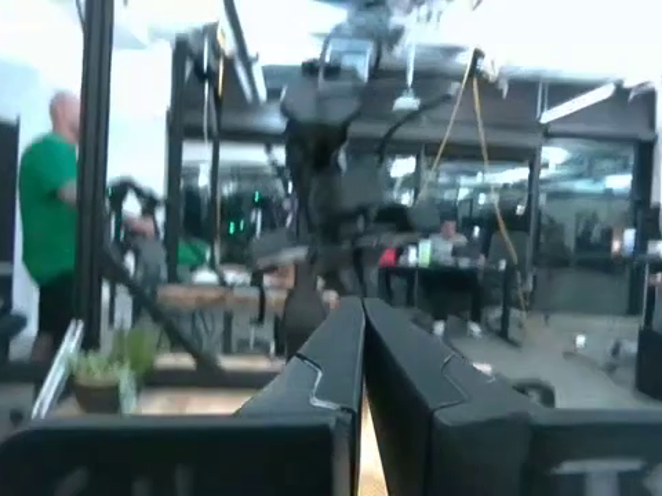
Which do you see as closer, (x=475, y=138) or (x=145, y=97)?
(x=145, y=97)

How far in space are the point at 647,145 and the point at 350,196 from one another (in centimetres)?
546.1

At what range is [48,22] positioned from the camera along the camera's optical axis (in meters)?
3.18

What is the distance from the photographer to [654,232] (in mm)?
3784

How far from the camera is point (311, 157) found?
0.41 meters

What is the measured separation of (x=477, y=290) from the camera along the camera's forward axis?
446.2 cm

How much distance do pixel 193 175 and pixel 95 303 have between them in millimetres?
3173

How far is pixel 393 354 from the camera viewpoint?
7.7 centimetres

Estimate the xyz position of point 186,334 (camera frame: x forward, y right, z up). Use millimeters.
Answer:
(750, -242, -145)

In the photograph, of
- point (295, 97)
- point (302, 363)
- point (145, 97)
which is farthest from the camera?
point (145, 97)

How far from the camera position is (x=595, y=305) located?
4.74 m

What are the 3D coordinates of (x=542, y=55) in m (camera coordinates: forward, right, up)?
(3.943, 1.875, 1.704)

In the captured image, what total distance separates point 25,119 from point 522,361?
14.281 feet

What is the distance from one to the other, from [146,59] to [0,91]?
104.0 centimetres

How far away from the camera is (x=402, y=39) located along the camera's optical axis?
349.3 cm

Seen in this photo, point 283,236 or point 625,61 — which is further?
point 625,61

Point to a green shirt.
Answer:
(51, 207)

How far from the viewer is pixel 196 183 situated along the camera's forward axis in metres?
3.74
